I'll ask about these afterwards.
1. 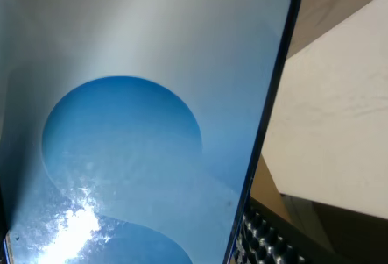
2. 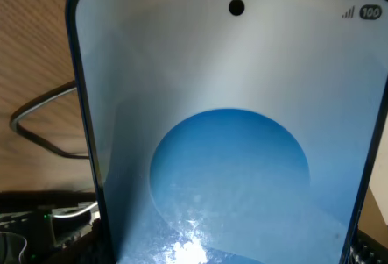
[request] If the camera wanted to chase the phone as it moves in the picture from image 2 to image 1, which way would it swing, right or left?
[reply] left
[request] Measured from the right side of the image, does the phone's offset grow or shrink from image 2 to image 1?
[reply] grow
